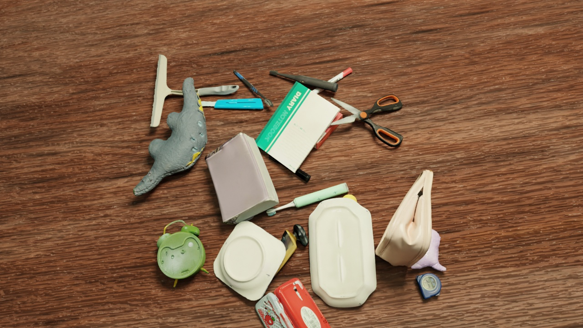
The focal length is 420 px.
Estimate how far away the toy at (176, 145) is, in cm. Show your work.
Edge pixels: (193, 82), (133, 193)
Real size across the line of sight ≈ 34.3 cm
Apparent size = √((193 - 133)² + (193 - 82)²) = 126 px
Distance from the camera = focal length · real size / apparent size = 420 · 34.3 / 126 = 114.3 cm
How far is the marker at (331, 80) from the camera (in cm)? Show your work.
Edge pixels: (314, 92), (351, 68)
Real size across the line of sight ≈ 12.9 cm
Apparent size = √((351 - 314)² + (92 - 68)²) = 44 px
Distance from the camera = focal length · real size / apparent size = 420 · 12.9 / 44 = 123.1 cm
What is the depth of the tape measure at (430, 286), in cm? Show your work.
Edge pixels: (426, 273), (433, 296)
Real size across the line of sight ≈ 5.7 cm
Apparent size = √((433 - 426)² + (296 - 273)²) = 24 px
Distance from the camera = focal length · real size / apparent size = 420 · 5.7 / 24 = 99.8 cm
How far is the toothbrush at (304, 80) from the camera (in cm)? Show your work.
Edge pixels: (269, 71), (337, 88)
Real size across the line of sight ≈ 20.4 cm
Apparent size = √((337 - 269)² + (88 - 71)²) = 70 px
Distance from the camera = focal length · real size / apparent size = 420 · 20.4 / 70 = 122.4 cm
